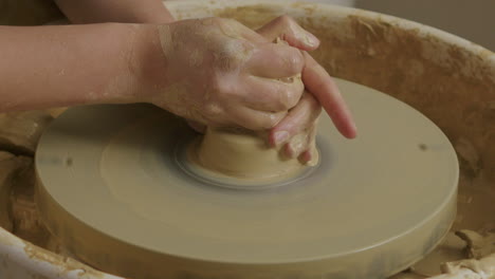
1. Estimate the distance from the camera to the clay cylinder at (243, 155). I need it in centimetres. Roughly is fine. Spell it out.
seventy-nine centimetres
